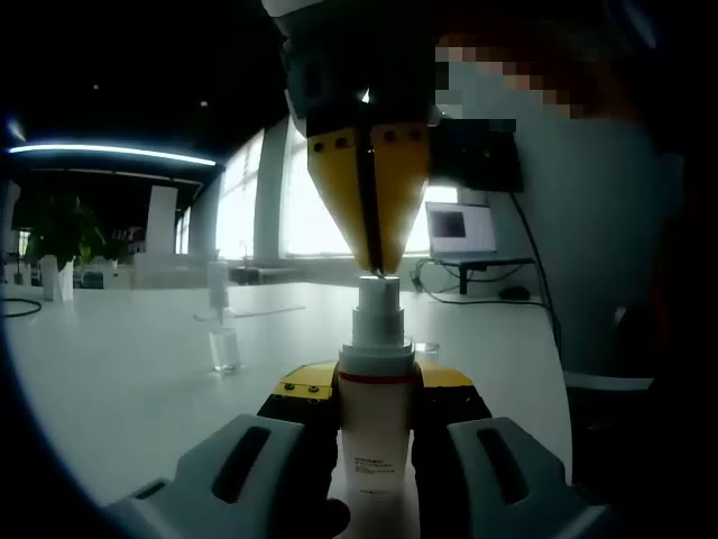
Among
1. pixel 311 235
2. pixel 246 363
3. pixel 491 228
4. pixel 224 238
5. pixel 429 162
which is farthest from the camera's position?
pixel 224 238

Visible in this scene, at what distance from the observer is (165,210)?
141.06 inches

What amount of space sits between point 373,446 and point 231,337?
212 mm

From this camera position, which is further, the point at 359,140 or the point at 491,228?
the point at 491,228

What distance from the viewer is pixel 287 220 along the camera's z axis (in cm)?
227.7

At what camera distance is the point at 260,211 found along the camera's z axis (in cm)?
262.4

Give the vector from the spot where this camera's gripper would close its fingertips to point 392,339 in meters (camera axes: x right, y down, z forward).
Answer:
(0.012, -0.020, -0.039)

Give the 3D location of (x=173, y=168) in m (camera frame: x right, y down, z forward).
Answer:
(-3.579, -1.661, 3.106)

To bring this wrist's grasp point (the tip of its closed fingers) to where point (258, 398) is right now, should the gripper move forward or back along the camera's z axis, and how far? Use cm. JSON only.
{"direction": "forward", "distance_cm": 4.8}

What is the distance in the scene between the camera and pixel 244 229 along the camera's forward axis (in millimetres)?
2910

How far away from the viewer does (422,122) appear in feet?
0.249

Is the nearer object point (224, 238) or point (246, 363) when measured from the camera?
point (246, 363)

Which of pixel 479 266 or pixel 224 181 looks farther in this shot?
pixel 224 181

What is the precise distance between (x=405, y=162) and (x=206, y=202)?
202.41 inches

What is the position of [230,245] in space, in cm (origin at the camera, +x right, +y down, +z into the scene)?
(-202.5, -19.8, 315.5)

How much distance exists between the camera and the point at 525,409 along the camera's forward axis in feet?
0.429

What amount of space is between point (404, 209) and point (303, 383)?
0.246 feet

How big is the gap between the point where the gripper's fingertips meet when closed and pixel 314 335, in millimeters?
285

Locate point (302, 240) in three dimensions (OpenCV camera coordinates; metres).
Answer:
(-0.585, -0.163, 2.136)

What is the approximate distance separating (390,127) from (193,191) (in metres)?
5.717

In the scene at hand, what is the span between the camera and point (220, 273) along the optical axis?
22.0 cm

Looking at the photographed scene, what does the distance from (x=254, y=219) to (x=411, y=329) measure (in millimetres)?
2817

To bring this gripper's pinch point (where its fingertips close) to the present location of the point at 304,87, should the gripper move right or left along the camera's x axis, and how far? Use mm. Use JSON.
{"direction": "left", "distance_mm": 25}

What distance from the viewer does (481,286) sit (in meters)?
1.062

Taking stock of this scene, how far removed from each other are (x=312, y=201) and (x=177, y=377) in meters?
1.999

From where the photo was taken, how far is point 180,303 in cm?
56.9

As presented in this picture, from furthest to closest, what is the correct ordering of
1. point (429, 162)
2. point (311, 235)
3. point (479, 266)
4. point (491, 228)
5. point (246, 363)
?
point (311, 235) → point (491, 228) → point (479, 266) → point (246, 363) → point (429, 162)
